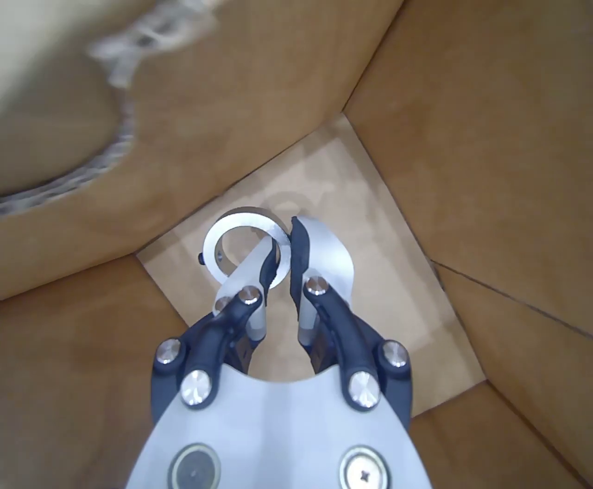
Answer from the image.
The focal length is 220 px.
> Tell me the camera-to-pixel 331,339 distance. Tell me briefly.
The depth of pixel 331,339 is 2.8 inches.
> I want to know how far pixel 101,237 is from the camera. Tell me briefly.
The z-distance from the camera to pixel 101,237 is 4.3 inches.
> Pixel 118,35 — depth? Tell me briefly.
Pixel 118,35 appears at a camera distance of 1.3 inches.
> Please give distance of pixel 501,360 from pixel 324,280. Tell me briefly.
The direct distance between pixel 501,360 and pixel 324,280 works out to 7.1 inches.
